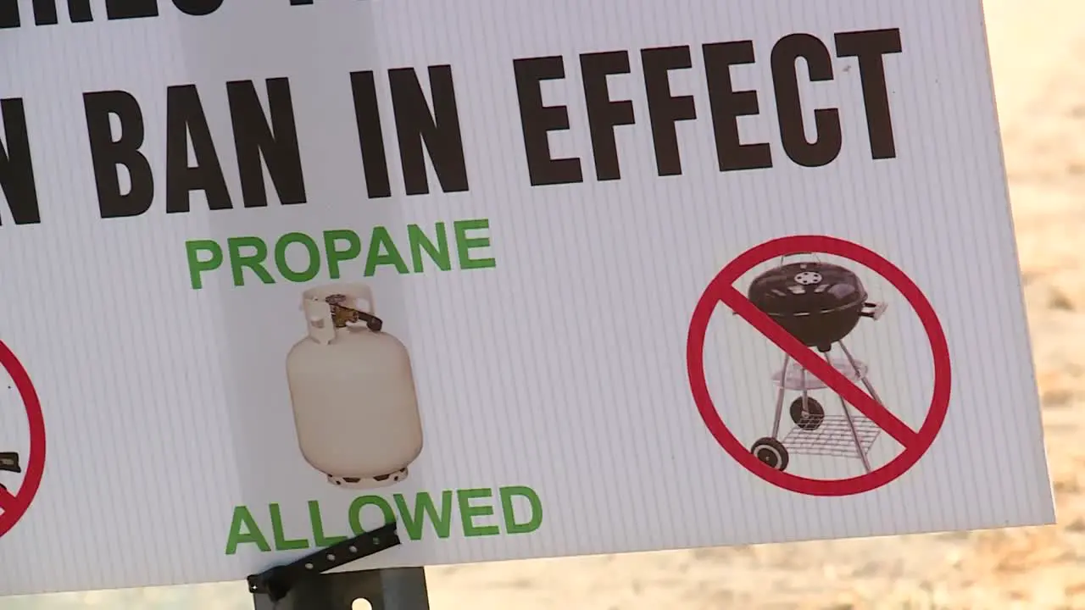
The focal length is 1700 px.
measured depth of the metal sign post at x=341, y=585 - 73.4 cm
